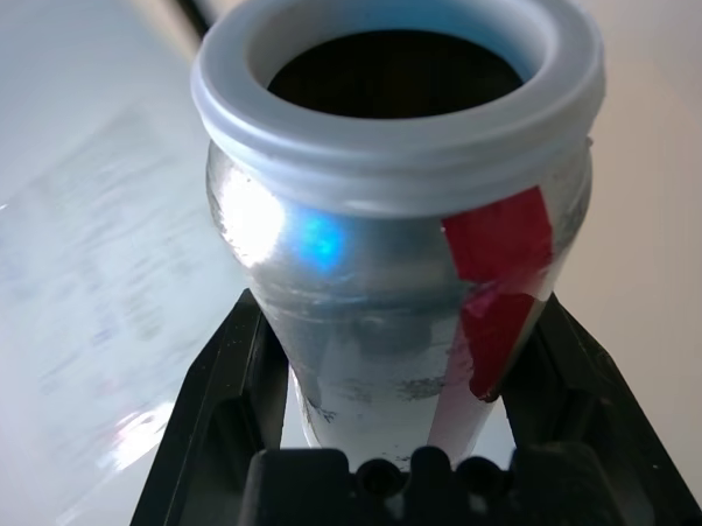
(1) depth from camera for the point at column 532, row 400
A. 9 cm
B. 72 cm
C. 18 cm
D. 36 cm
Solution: A.
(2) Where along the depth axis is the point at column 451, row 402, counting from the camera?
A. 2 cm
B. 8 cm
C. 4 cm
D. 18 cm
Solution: B.
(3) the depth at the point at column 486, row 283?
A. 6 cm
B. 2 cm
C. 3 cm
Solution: A.
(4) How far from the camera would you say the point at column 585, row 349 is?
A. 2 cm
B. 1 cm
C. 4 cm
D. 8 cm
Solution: D.
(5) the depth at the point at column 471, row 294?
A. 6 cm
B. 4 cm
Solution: A.
